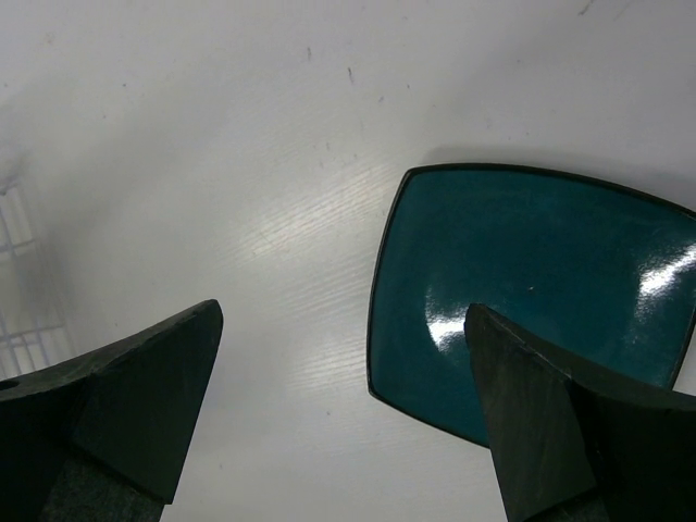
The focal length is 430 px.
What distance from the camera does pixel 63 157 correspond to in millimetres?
416

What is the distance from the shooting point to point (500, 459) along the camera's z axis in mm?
112

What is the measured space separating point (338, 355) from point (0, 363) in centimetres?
46.8

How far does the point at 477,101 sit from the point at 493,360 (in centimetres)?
20.2

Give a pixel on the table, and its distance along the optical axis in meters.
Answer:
[218, 141], 0.347 meters

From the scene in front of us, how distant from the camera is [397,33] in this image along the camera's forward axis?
279 mm

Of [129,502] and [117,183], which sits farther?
[117,183]

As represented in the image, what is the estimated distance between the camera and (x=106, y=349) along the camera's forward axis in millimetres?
99

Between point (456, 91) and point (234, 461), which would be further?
point (234, 461)

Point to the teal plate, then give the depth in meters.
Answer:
(511,272), 0.267 meters

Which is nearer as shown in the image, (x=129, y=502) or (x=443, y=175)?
(x=129, y=502)

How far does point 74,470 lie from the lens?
0.07m

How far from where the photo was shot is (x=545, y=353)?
0.10 m

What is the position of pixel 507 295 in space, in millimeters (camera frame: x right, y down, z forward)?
(95, 23, 271)

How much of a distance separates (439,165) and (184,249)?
0.24m

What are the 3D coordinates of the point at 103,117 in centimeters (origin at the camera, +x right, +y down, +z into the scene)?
(-23.2, -12.9, 38.7)

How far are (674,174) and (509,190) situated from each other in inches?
3.52

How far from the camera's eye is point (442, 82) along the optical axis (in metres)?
0.28

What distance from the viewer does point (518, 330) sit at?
114 millimetres
